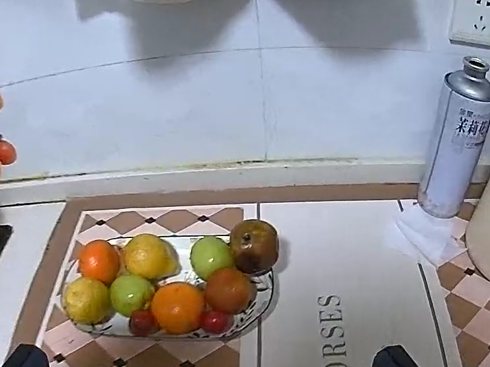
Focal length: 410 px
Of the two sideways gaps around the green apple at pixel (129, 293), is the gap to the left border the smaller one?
yes
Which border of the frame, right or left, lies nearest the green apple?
left
